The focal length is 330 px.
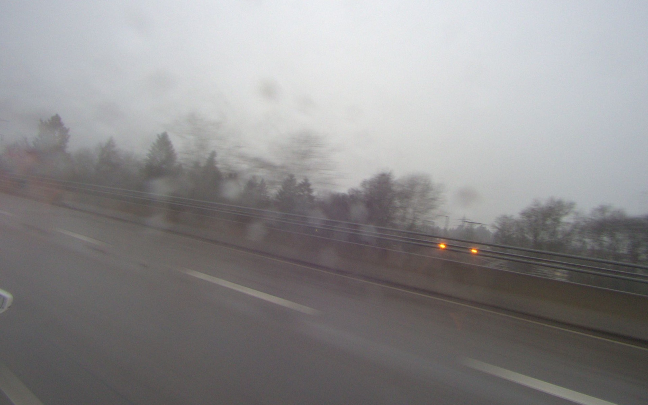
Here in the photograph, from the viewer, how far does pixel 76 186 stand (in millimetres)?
25698

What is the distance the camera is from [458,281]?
774 cm

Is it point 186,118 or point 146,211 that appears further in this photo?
point 186,118

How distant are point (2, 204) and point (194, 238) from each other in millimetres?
5325

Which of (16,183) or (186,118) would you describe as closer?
(16,183)

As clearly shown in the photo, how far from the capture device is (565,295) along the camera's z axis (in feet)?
22.1

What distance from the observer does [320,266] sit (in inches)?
372

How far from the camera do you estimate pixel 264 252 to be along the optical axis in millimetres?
10455

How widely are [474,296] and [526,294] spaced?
1.02 m

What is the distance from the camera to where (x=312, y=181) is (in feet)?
64.2

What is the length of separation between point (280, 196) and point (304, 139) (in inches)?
135

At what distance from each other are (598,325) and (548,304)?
83 cm

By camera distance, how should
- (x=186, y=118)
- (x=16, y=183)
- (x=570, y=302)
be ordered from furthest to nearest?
(x=186, y=118)
(x=16, y=183)
(x=570, y=302)

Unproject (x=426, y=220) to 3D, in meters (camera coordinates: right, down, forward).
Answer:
(14.49, 1.30, 47.58)

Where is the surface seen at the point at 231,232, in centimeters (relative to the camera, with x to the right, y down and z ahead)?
(-330, 70, 1165)

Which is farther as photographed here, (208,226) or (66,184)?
(66,184)

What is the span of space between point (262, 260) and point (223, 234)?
284 centimetres

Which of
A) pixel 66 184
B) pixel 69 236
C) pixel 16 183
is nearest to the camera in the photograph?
pixel 69 236

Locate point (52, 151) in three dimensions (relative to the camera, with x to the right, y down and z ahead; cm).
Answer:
(-3718, -786, 4533)

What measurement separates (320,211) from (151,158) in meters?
12.6

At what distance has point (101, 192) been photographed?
19.9 metres

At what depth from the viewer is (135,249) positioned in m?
8.26

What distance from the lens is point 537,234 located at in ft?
258
